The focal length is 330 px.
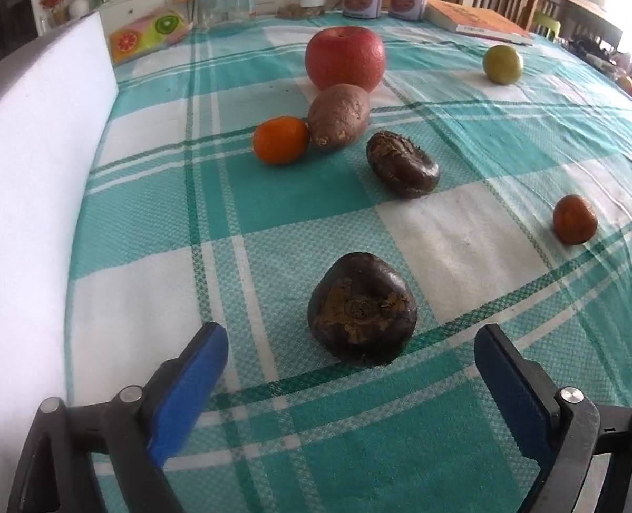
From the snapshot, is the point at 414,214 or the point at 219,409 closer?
the point at 219,409

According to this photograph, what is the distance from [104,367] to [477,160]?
0.843ft

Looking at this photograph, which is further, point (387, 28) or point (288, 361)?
point (387, 28)

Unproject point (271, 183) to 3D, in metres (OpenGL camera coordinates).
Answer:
(-0.027, 0.043, -0.188)

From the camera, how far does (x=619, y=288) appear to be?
0.456ft

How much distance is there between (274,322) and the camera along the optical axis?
139 mm

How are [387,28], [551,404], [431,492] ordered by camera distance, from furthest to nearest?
[387,28] → [431,492] → [551,404]

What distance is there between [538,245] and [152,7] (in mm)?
2820

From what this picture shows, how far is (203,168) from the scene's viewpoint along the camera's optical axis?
0.644 feet

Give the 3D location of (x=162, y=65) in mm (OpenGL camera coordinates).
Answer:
(-192, 223, -310)

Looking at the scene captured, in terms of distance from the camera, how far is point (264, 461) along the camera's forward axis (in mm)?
106

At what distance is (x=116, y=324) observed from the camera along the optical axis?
13.5 cm

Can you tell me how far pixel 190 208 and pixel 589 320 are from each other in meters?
0.235

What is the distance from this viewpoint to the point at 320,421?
0.115m

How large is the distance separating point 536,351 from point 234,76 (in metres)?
0.327

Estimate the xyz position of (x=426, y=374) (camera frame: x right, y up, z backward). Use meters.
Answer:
(0.045, -0.050, -0.124)

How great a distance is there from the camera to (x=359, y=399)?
0.120 meters

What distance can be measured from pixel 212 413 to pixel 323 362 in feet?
0.168

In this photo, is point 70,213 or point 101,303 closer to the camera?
point 101,303

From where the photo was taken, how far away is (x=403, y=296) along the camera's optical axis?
0.364ft

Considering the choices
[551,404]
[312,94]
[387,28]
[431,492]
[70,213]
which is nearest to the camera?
[551,404]

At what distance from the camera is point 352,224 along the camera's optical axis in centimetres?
17.0

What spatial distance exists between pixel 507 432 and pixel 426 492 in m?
0.043
